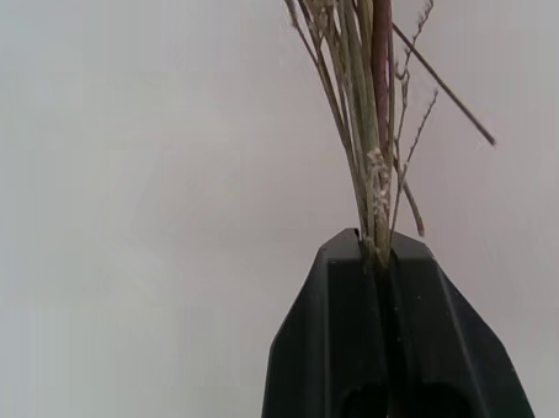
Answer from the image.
> Distance of the spot at column 494, row 358 relative to the spot at column 366, row 172? (Unit: centimeters) Answer in a sentence.
As the crow flies, the spot at column 366, row 172 to the spot at column 494, row 358 is 3.4 cm.
> I need to know if the spot at column 344, row 90 is closer than 4.8 cm to the camera. Answer yes or no.
No.
> Looking at this photo, what's the depth of the spot at column 341, row 282? (Unit: centimeters) Answer in a sentence.
Relative to the camera, the spot at column 341, row 282 sits at a depth of 7.5 cm.
> If I'm looking through this camera, how far away is the spot at column 371, row 194? (Unit: centimeters) Answer in a sentence.
Seen from the camera, the spot at column 371, row 194 lies at a depth of 8.0 cm.
> Depth estimate for the spot at column 496, row 376, please. (Unit: centimeters) Answer in a sentence.
The camera's distance to the spot at column 496, row 376 comes out to 6.2 cm.
> Estimate the camera's range to the spot at column 494, row 358. (Unit: centimeters) Answer in a sentence.
Along the camera's viewing axis, the spot at column 494, row 358 is 6.5 cm out.
